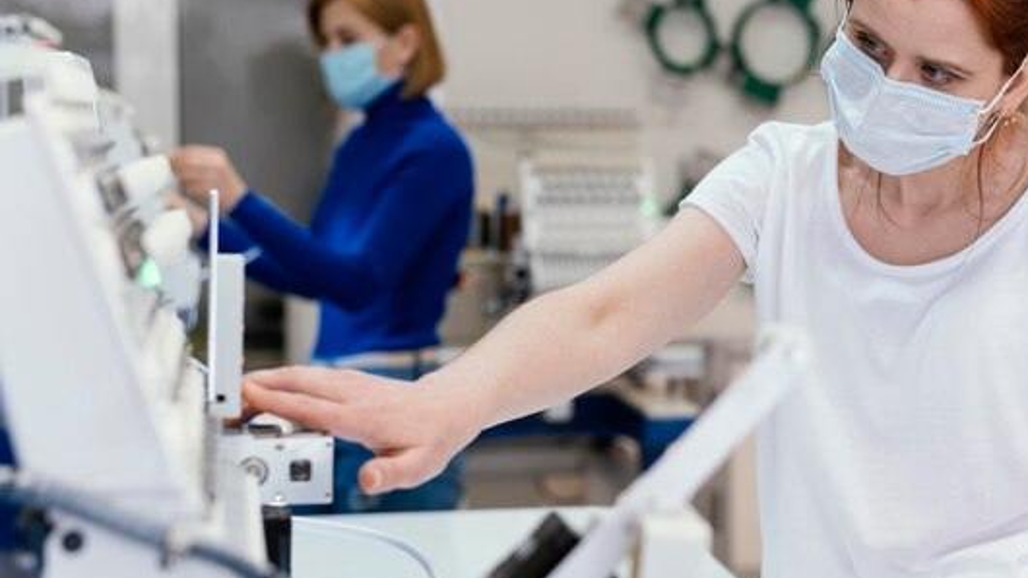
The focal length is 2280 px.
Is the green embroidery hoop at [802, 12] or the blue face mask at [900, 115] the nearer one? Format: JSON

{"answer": "blue face mask"}

